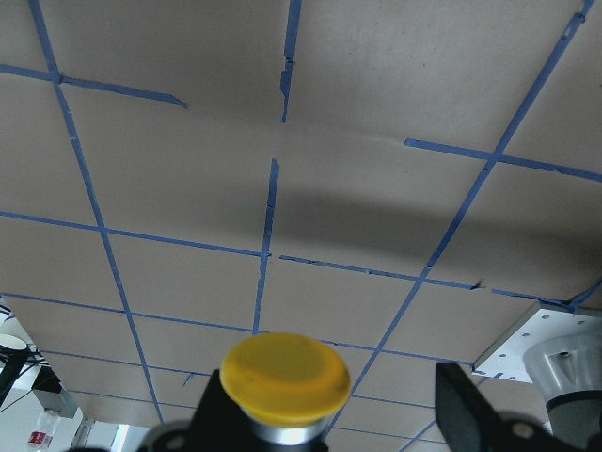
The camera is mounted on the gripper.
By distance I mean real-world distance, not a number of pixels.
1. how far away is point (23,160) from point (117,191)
Approximately 0.118 m.
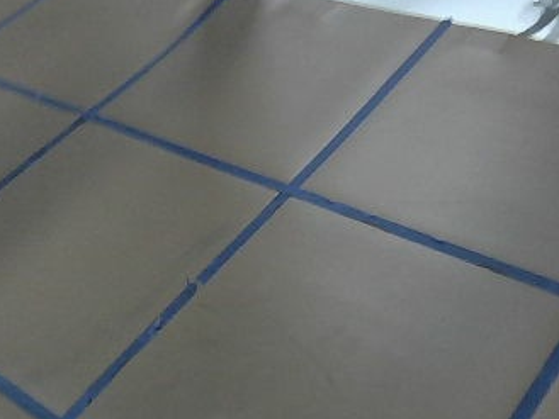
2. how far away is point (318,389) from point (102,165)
Approximately 0.315 m.
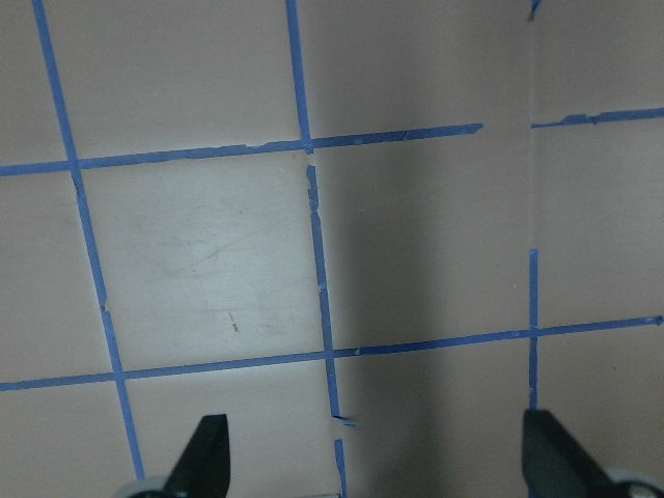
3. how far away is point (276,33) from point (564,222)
Approximately 0.368 m.
